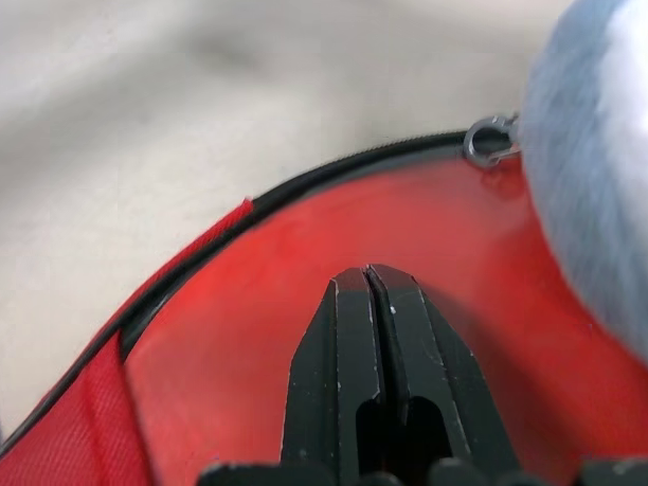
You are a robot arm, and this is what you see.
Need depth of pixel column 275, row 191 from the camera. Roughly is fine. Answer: around 125 millimetres
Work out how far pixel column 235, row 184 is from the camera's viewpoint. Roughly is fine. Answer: around 139 millimetres
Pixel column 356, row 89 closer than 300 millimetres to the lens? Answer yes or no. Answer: yes
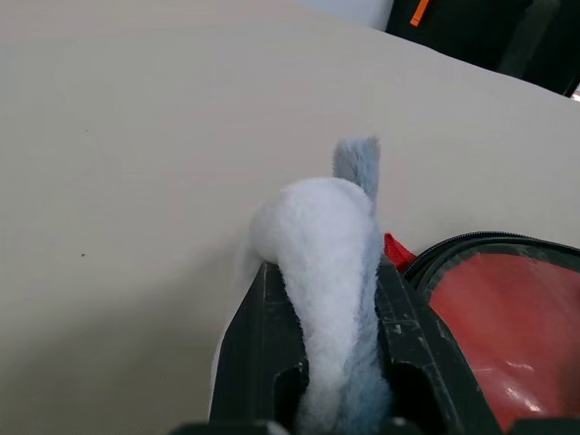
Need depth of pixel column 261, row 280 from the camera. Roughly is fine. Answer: around 72 millimetres
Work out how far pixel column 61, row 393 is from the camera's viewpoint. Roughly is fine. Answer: around 116 millimetres
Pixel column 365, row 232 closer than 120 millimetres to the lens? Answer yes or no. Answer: yes
